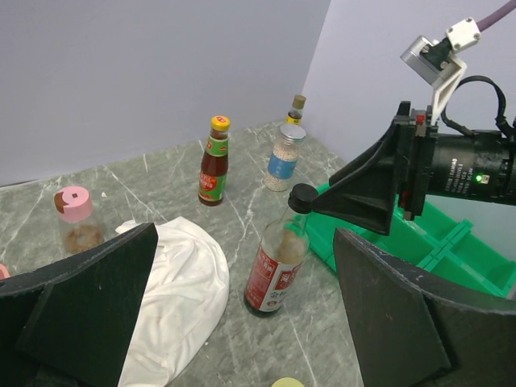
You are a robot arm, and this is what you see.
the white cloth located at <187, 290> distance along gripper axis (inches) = 5
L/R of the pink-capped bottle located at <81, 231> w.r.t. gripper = left
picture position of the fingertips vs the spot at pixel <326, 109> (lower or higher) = lower
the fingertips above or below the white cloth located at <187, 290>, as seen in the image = above
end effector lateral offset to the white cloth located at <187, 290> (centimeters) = left: 10
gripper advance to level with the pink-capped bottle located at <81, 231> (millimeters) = 187
